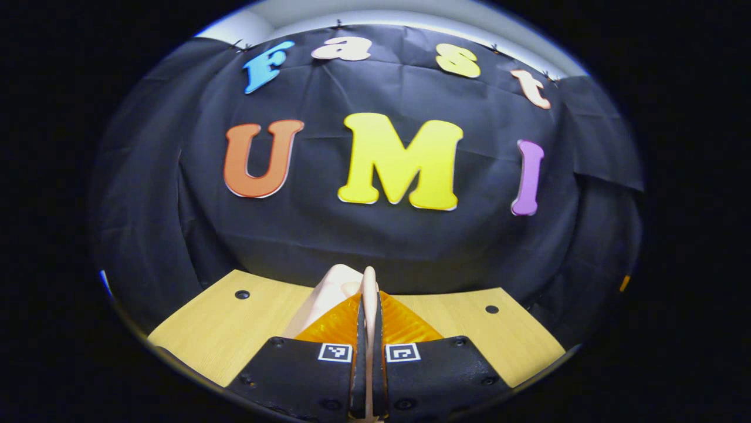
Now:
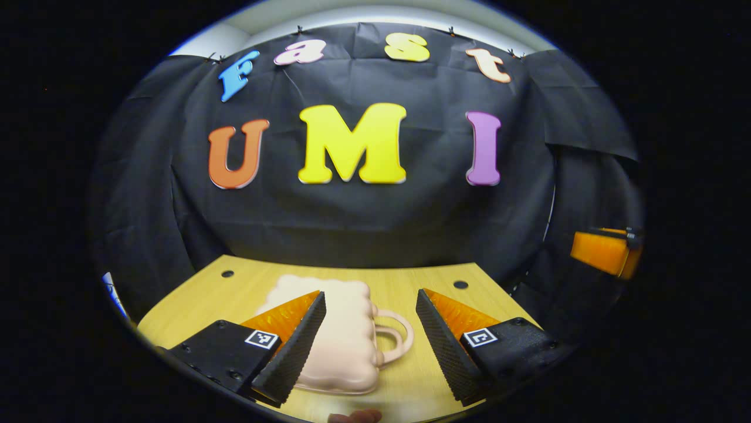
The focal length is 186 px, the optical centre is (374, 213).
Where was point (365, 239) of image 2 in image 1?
[405, 267]
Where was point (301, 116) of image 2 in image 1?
[347, 123]
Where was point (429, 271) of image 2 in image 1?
[460, 297]
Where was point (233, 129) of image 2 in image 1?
[258, 127]
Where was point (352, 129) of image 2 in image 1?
[406, 146]
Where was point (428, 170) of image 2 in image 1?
[477, 198]
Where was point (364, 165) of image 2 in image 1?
[416, 188]
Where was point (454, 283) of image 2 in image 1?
[486, 308]
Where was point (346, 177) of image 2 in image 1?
[394, 200]
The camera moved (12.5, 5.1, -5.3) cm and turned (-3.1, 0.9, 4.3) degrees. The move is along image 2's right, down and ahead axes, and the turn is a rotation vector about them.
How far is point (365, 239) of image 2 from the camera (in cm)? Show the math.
Match in image 1: (405, 267)
Lens distortion: too large to triangulate
Depth by eye ~ 58.8 cm
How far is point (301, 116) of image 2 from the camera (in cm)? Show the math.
Match in image 1: (347, 123)
Lens distortion: too large to triangulate
Depth by eye ~ 48.9 cm
